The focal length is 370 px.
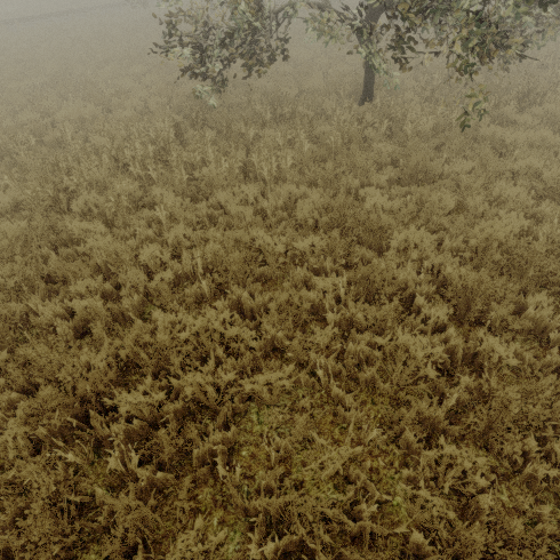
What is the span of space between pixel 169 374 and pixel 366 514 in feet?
8.58

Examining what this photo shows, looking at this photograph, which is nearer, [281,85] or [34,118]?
[34,118]

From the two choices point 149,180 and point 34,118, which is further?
point 34,118

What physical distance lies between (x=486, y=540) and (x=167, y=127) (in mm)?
9981

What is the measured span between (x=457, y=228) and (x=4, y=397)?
261 inches

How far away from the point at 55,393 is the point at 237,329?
6.24ft

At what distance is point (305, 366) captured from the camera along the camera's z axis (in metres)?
4.34

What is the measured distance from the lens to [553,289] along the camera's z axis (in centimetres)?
480

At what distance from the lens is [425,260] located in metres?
5.43

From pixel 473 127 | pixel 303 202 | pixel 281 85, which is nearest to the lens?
pixel 303 202

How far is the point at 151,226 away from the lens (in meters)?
6.90

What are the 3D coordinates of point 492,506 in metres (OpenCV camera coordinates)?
(1.75, 1.88, 2.92)

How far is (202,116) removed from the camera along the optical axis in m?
10.4

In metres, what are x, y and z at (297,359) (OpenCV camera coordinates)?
(0.21, 0.96, 4.34)

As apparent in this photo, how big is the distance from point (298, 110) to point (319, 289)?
698 cm

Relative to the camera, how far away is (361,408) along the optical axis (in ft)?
12.7

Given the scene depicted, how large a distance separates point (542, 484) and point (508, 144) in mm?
7345

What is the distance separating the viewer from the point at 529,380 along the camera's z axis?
406 centimetres

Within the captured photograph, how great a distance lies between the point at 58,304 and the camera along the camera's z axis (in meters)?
4.95

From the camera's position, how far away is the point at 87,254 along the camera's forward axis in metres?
6.36

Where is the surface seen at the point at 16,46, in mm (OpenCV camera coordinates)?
(-16294, -14387, 23475)

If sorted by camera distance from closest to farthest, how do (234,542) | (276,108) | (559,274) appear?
(234,542) < (559,274) < (276,108)

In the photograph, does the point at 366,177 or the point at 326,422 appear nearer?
the point at 326,422
